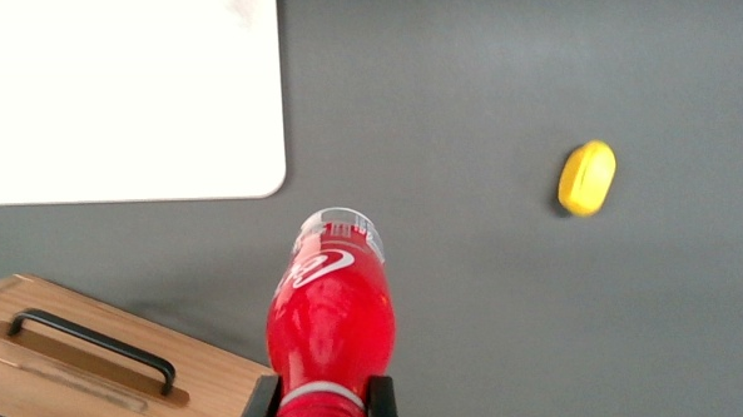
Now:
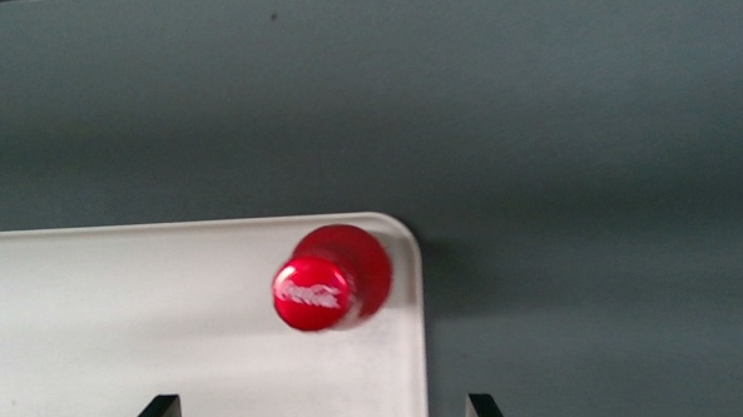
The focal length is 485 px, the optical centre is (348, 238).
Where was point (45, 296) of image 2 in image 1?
[25, 9]
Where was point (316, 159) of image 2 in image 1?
out of view
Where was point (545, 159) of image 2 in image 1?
out of view
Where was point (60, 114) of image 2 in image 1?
out of view
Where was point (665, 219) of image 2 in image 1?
out of view
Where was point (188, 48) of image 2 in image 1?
out of view
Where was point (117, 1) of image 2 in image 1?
out of view
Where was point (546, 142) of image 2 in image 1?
out of view
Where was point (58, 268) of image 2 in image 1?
out of view
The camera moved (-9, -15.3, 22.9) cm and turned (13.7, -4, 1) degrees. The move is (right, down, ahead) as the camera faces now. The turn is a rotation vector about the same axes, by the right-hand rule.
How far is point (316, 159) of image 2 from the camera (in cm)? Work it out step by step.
Match in image 1: out of view, so can't triangulate
Estimated depth ≈ 34.6 cm
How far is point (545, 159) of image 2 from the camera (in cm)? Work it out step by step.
Match in image 1: out of view, so can't triangulate
Estimated depth ≈ 33.6 cm
